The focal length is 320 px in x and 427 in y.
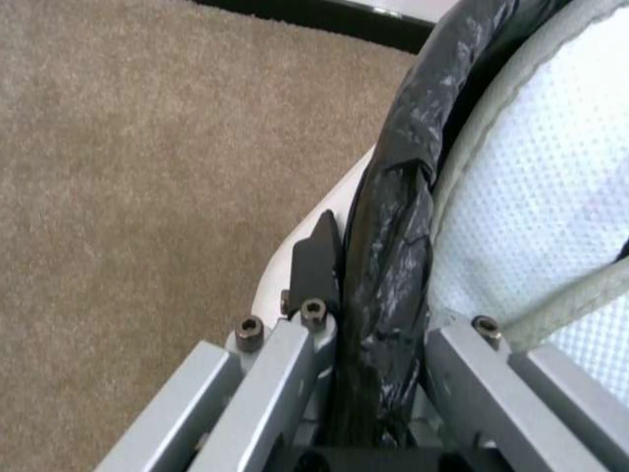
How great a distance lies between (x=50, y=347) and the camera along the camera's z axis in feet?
1.135

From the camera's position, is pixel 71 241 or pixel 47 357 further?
pixel 71 241

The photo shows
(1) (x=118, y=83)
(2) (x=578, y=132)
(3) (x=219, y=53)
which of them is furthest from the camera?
(3) (x=219, y=53)

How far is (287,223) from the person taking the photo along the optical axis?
17.94 inches

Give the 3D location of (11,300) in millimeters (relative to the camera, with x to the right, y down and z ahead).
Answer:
(-331, 53, 350)

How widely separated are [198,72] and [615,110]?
0.496 meters

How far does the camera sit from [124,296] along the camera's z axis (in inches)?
14.87

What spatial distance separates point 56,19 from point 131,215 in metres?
0.257

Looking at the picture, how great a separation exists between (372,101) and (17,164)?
20.08 inches

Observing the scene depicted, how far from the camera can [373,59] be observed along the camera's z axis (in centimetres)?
59.2

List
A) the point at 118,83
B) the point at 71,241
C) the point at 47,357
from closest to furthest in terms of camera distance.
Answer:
the point at 47,357
the point at 71,241
the point at 118,83

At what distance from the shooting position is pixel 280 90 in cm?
51.9

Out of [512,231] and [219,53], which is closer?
[512,231]

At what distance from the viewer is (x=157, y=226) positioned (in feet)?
1.346

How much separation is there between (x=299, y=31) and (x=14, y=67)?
410 mm

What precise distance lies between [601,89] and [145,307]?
416 millimetres

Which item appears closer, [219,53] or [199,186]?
[199,186]

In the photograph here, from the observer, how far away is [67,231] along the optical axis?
0.382 meters

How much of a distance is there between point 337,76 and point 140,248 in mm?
375

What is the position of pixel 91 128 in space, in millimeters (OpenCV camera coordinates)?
(-295, -107, 425)

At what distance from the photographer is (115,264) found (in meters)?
0.385

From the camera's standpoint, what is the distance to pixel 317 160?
0.499m

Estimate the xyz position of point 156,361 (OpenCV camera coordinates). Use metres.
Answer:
(-0.181, 0.108, 0.367)
